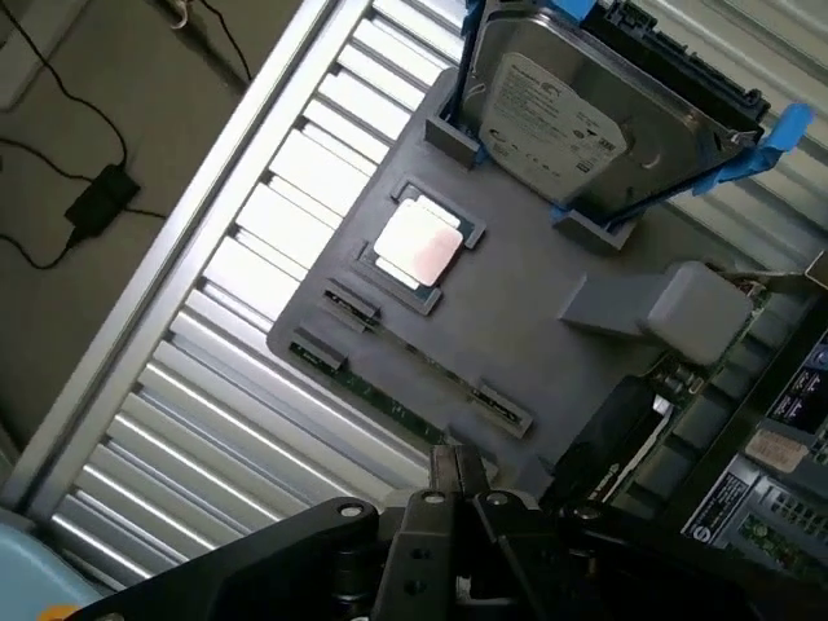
Operator: Planning a pinch grasp: is the square processor narrower than the 2.4 inches finger gap?
Robot: yes
Operator: Distance of the square processor from the lens (inches)? Just the number.
Robot: 12
